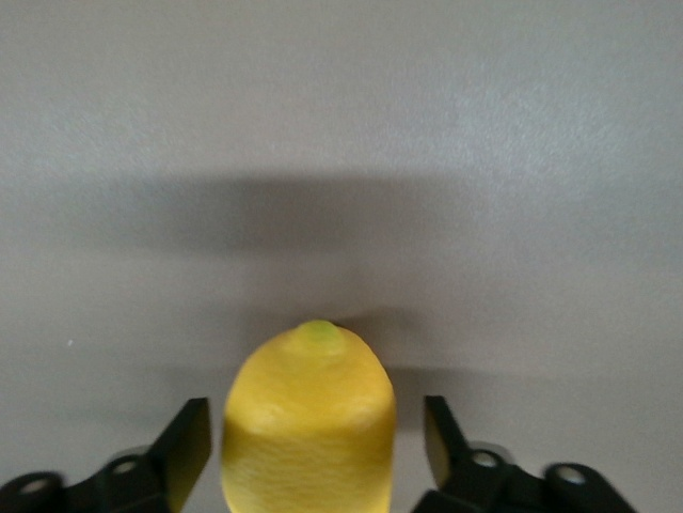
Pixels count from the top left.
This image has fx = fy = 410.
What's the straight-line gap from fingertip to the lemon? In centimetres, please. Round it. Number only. 4
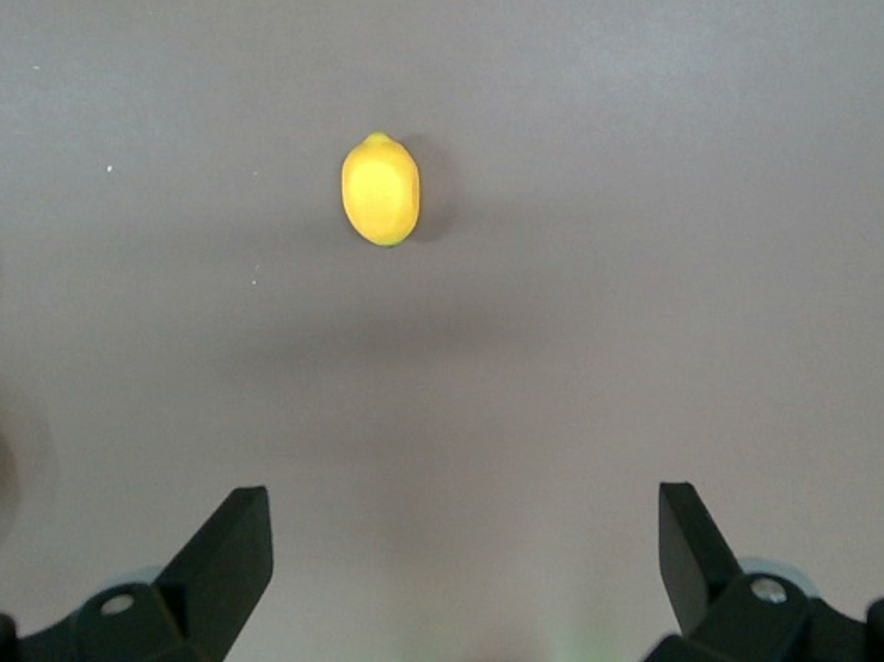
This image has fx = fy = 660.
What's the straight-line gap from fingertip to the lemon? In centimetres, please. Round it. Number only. 38
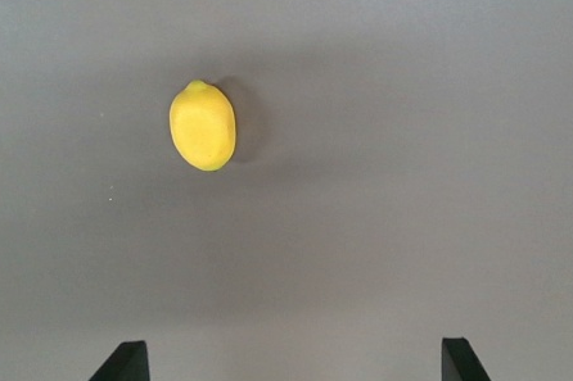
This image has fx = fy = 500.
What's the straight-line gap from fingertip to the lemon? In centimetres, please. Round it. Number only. 35
